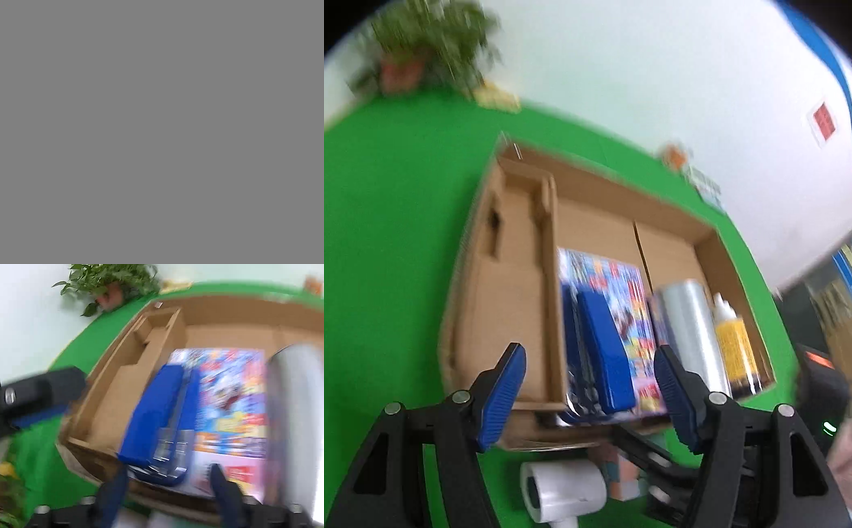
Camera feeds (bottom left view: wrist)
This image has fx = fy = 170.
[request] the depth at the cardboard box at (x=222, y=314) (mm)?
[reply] Around 288 mm.
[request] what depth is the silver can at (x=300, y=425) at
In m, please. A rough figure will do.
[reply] Depth: 0.10 m.
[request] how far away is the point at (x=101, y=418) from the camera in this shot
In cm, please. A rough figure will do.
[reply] Roughly 20 cm.
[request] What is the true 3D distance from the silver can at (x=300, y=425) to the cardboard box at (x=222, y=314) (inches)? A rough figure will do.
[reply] 10 in
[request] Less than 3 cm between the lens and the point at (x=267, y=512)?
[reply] no
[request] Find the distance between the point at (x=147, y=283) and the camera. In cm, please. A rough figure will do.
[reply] Estimated at 65 cm.
